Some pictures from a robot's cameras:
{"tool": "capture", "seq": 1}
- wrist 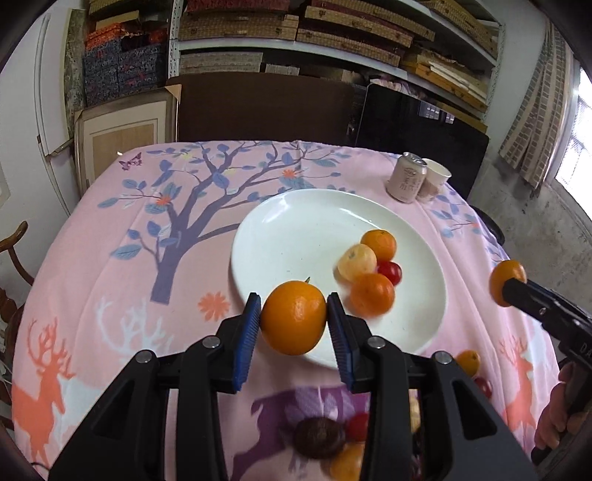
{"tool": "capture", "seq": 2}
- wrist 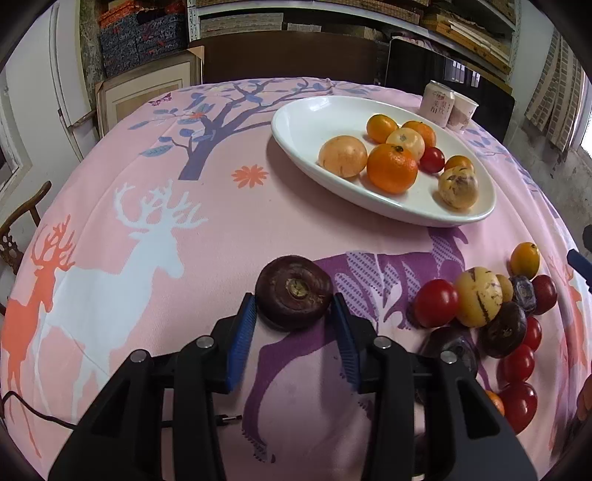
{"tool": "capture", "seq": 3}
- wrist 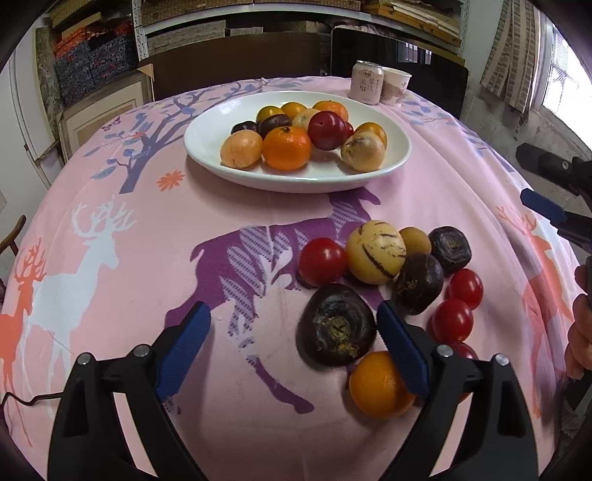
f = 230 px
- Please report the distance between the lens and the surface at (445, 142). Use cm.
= 28.9
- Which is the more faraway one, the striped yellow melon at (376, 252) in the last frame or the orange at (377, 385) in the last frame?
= striped yellow melon
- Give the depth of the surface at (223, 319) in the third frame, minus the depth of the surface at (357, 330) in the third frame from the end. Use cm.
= 4.4
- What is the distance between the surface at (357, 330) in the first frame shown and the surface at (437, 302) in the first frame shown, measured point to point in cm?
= 19.7
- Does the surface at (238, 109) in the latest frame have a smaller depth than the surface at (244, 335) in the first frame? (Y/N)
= N
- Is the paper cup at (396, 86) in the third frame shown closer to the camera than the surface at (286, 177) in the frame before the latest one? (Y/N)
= N
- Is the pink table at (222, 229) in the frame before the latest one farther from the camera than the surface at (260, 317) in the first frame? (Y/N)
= Y
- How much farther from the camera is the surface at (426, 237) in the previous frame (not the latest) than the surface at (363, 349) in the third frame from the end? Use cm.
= 8.9
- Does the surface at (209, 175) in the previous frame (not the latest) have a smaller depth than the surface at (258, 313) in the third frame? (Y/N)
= N
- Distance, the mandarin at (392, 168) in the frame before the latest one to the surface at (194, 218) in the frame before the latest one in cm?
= 16.0
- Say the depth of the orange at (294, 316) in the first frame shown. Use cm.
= 10.5
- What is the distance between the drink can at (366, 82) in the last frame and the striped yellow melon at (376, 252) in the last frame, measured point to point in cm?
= 39.9
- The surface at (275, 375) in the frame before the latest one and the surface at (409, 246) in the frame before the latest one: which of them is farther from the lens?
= surface at (409, 246) in the frame before the latest one
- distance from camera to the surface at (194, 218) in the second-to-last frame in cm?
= 16.7
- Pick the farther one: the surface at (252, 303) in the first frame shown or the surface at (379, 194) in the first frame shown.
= surface at (379, 194) in the first frame shown
